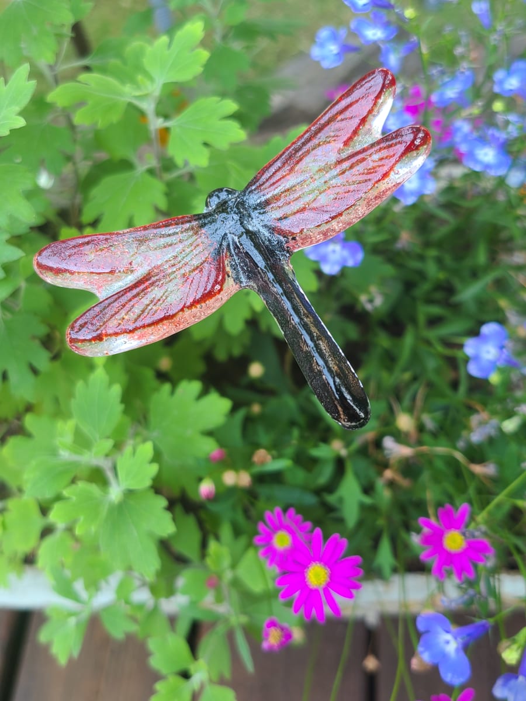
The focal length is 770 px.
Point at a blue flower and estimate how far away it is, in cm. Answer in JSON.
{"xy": [447, 645], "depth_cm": 29.7}
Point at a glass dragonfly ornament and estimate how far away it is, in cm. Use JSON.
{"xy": [250, 245], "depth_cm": 24.0}
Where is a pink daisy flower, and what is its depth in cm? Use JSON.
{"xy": [319, 575], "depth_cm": 28.6}
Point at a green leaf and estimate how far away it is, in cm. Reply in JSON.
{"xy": [135, 531], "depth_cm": 31.3}
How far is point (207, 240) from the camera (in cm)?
24.3
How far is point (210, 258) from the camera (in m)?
0.241
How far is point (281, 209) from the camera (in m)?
0.245
